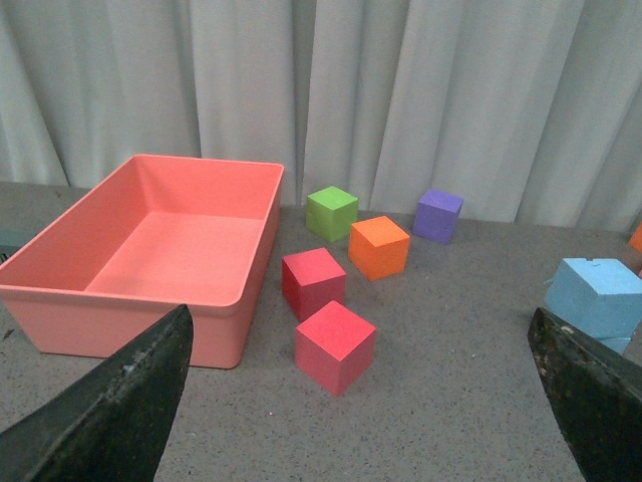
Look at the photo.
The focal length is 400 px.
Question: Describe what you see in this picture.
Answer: An open gripper is above a dark grey surface with a pink open bin on the left, several colored cubes in red, orange, green, purple and light blue, and a pale grey curtain behind.

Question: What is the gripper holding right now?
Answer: The gripper isn't holding anything.

Question: For this image, determine the depth of the red cube @ (336, 346). In centimeters, please. Round it.
Answer: 38cm.

Question: Between the point at (440, 408) and the point at (578, 410), what's closest to the camera?
Answer: The point at (578, 410).

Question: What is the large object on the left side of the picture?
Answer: It is an empty, open pink bin.

